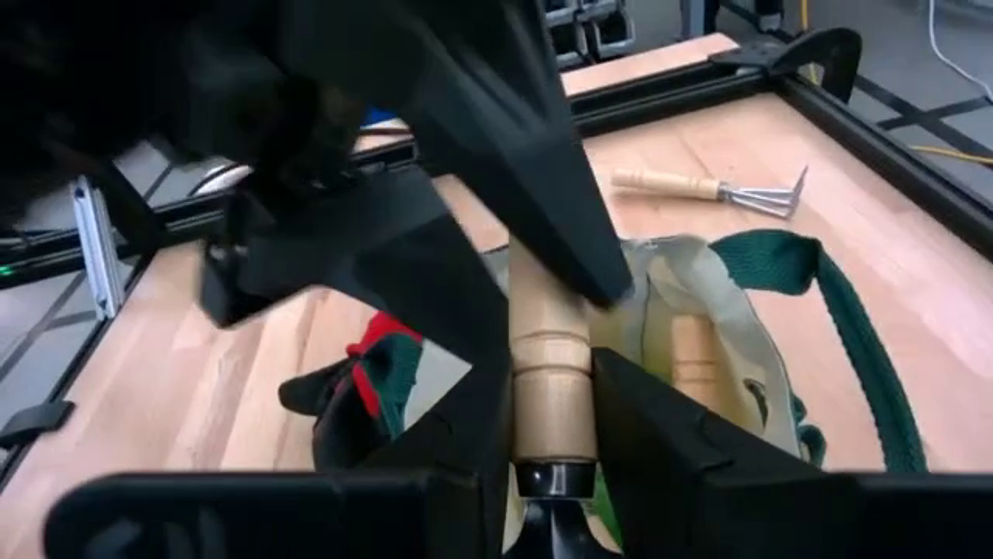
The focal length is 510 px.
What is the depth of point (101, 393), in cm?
43.1
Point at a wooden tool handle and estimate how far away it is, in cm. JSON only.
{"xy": [674, 185], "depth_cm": 43.6}
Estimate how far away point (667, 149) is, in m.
0.495
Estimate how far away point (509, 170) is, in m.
0.095
